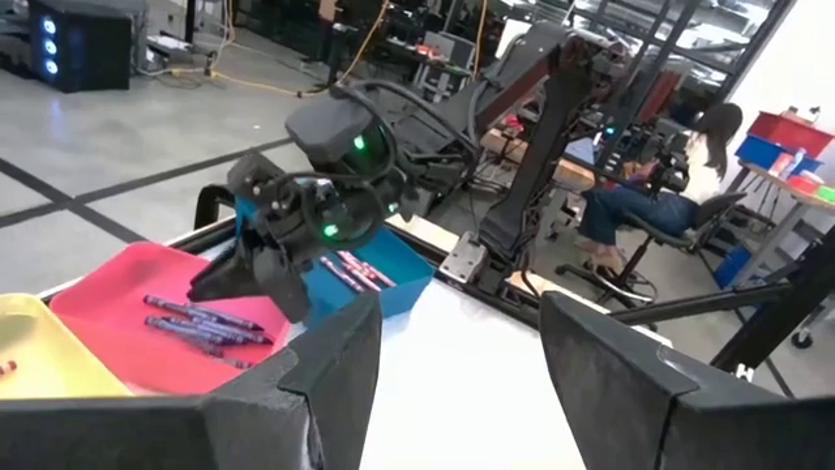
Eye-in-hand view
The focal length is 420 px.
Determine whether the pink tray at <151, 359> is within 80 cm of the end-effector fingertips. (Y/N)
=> Y.
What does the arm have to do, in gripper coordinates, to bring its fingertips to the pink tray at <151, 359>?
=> 25.5 cm left, 17.6 cm down, 22.2 cm forward.
